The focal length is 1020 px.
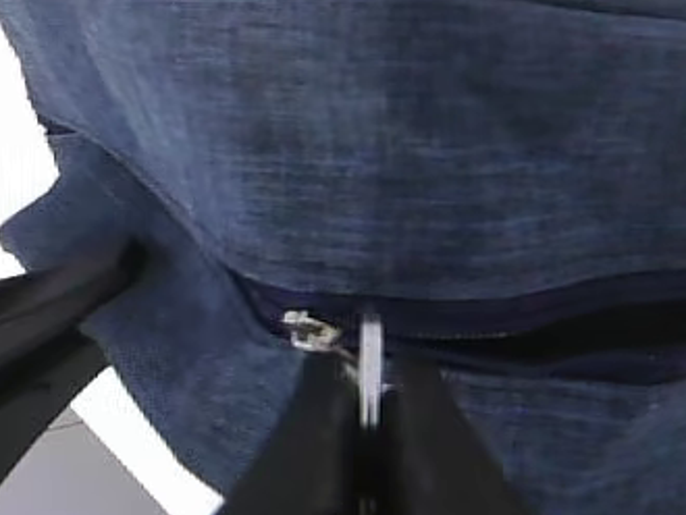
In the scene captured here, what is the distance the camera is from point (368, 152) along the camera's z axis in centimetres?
15.8

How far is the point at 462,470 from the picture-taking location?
0.09 meters

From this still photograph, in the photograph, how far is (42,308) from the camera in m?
0.22

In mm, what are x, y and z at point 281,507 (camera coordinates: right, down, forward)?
(-5, 21, 85)

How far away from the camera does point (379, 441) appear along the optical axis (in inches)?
4.08

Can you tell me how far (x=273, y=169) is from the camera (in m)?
0.16

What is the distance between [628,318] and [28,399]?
0.448 feet

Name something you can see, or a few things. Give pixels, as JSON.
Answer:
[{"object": "zipper", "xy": [620, 320]}]

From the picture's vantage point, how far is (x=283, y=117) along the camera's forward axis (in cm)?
15.9

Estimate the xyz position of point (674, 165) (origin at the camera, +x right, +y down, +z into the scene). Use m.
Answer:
(0.057, -0.016, 0.174)

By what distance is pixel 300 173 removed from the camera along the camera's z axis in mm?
162

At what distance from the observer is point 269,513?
0.08 metres
